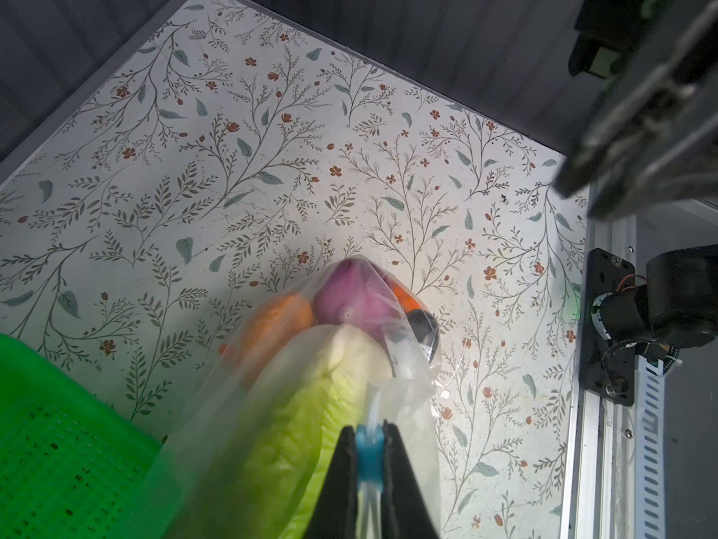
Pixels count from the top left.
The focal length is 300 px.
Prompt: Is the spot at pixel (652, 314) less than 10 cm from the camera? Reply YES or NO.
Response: NO.

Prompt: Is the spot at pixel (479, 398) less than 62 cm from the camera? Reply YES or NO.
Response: YES.

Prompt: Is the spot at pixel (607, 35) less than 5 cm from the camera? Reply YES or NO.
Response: NO.

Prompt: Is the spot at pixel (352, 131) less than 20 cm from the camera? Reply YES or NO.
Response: NO.

